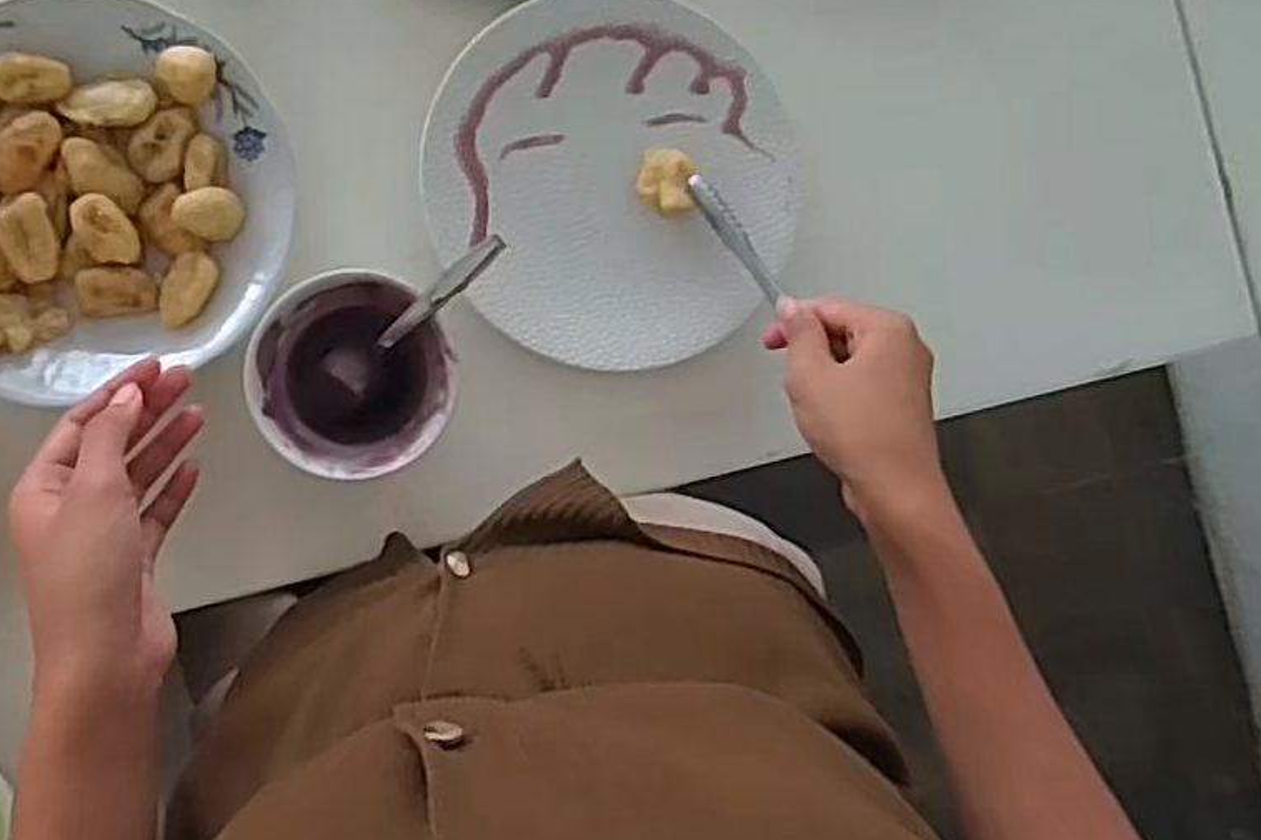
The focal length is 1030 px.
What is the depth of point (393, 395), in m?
0.486
